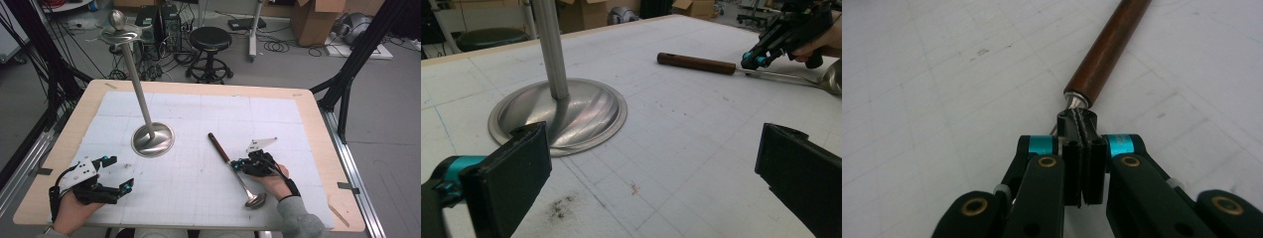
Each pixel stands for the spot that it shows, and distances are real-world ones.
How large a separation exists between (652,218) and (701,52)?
40.6 cm

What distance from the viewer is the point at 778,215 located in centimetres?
15.9

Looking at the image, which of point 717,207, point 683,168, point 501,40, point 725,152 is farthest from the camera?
point 501,40

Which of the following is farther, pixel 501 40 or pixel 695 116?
pixel 501 40

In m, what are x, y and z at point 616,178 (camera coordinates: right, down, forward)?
(-0.013, 0.049, 0.178)

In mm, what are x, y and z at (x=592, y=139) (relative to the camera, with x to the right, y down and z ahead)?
(-39, 20, 211)

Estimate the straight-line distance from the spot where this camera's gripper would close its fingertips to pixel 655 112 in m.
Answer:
0.151

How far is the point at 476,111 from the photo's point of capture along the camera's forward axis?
0.794 feet

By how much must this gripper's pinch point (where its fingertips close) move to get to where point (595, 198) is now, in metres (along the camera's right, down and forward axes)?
(-0.037, 0.052, 0.048)

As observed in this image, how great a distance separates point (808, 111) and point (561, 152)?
12.58 inches

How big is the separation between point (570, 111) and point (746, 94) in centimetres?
25.1

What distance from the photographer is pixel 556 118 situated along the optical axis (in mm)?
225

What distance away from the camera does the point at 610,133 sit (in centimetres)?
22.1

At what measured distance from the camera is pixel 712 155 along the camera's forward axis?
20.6 centimetres

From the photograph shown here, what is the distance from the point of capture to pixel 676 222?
0.150 m

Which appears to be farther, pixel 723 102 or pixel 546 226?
pixel 723 102

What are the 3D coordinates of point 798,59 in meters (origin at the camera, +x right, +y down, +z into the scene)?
(0.280, -0.102, 0.360)

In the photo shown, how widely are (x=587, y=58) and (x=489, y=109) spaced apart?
200mm

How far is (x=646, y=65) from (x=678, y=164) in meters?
0.231

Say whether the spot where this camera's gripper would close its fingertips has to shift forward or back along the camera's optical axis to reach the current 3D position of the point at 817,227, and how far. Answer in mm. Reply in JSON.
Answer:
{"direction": "back", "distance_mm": 45}

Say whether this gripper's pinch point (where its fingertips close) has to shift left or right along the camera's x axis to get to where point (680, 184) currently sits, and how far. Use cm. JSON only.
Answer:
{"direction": "right", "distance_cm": 3.1}

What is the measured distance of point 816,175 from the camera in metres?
0.069

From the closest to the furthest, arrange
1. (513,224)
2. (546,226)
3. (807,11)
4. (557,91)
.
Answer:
(513,224) < (546,226) < (557,91) < (807,11)

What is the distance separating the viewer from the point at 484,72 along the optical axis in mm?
326

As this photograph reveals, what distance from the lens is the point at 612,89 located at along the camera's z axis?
0.961ft

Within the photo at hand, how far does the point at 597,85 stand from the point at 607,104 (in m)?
0.054
